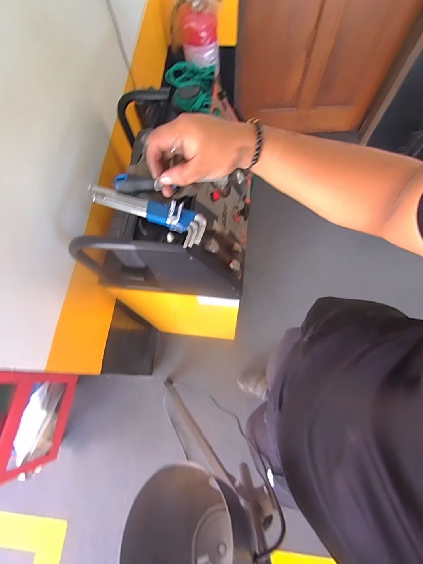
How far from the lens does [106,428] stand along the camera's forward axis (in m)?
1.306

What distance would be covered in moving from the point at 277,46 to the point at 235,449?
1854 mm

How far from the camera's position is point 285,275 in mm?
1357

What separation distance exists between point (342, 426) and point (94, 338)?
658mm

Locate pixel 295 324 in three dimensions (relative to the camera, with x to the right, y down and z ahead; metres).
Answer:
(0.428, 0.217, 1.353)

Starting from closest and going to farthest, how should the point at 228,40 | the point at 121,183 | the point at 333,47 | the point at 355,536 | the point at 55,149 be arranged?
the point at 355,536 < the point at 121,183 < the point at 55,149 < the point at 228,40 < the point at 333,47

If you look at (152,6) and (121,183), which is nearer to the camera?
(121,183)

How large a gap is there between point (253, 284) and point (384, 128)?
117.0cm

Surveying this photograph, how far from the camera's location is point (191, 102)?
1.727 feet

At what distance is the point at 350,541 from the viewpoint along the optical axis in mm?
245

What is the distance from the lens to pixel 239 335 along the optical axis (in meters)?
1.288

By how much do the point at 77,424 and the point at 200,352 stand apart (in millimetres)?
702

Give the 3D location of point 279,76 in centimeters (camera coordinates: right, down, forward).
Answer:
(36.5, -110.0, 141.3)

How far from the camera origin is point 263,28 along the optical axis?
1188 mm

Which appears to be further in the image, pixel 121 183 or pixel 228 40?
pixel 228 40

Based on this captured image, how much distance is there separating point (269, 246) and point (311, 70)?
1.054m

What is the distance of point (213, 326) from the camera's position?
1.236 metres

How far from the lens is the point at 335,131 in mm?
1679

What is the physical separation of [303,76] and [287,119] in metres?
0.239

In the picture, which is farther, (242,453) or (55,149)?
(242,453)

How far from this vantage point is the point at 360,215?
355 millimetres

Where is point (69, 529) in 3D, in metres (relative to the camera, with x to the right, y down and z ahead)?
(-0.605, 1.055, 1.123)

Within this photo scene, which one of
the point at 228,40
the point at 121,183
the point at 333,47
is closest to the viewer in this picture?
the point at 121,183
